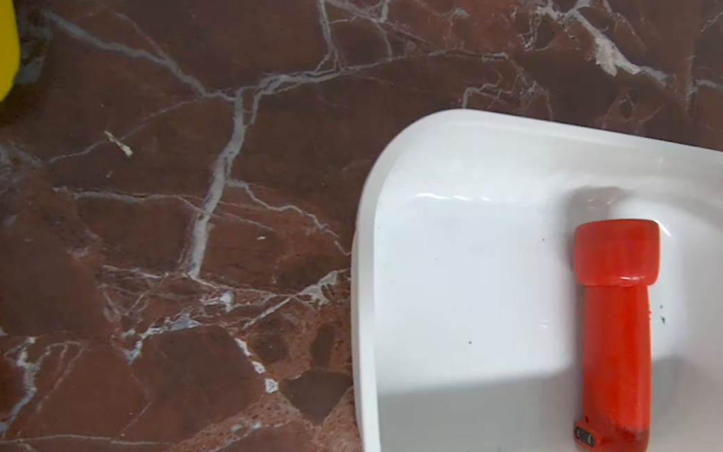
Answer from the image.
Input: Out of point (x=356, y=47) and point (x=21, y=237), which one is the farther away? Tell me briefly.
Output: Point (x=356, y=47).
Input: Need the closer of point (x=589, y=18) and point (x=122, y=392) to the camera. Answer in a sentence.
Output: It looks like point (x=122, y=392) is nearer.
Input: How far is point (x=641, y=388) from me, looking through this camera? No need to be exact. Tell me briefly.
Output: Estimated at 9 inches.
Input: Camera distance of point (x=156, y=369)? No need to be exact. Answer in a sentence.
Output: I'd estimate 8 inches.
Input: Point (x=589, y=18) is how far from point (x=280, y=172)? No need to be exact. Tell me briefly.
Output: Estimated: 9 inches.
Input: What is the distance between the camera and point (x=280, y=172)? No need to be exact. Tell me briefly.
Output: About 9 inches from the camera.
